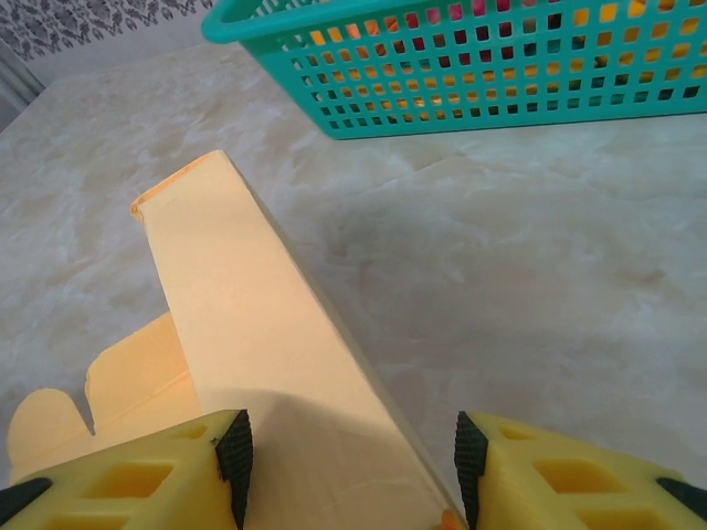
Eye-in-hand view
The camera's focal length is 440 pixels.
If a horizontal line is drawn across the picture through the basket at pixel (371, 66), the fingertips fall below it.
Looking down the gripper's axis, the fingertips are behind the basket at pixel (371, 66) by 20.6 cm.
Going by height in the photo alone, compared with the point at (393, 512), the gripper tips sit higher.
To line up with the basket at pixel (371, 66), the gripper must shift right.
